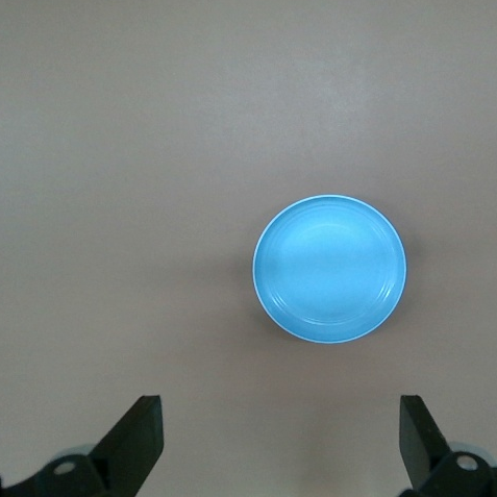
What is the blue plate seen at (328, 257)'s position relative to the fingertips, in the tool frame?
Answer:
right by 4 centimetres, up by 2 centimetres, forward by 37 centimetres
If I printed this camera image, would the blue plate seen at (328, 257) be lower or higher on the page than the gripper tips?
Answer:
higher
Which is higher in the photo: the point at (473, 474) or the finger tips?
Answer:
the finger tips
